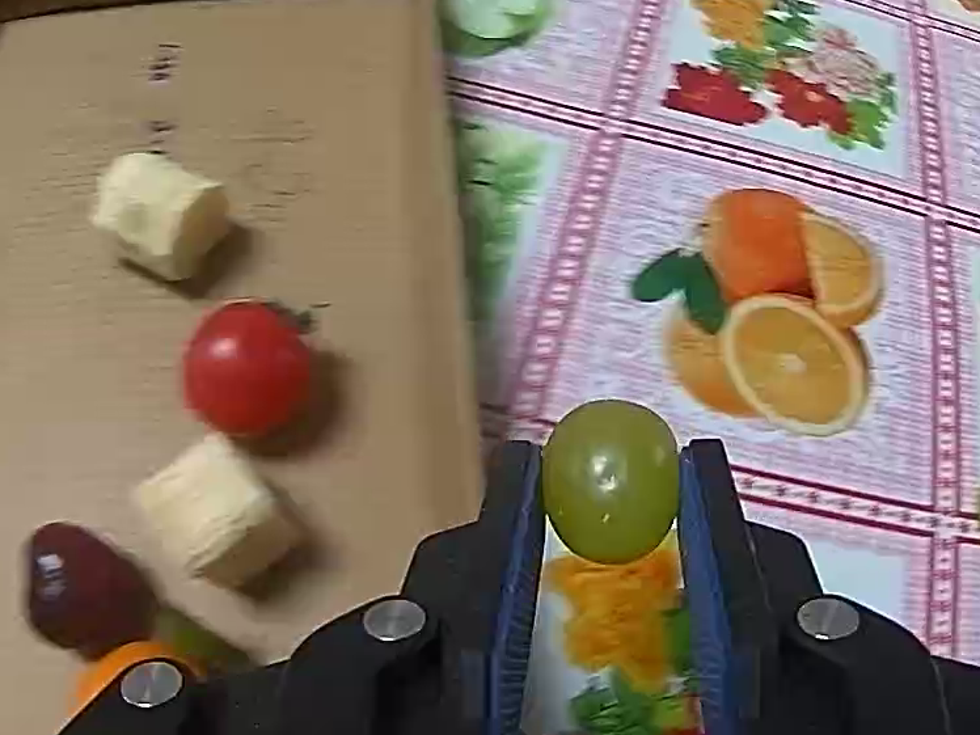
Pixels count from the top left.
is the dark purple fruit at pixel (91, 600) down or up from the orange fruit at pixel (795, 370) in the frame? Down.
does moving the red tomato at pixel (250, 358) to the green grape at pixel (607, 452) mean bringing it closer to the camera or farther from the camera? Closer.
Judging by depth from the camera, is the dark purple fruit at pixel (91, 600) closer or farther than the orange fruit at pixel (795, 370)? Closer.
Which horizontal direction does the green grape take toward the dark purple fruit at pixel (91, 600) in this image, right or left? Left.
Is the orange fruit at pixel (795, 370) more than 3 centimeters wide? Yes.
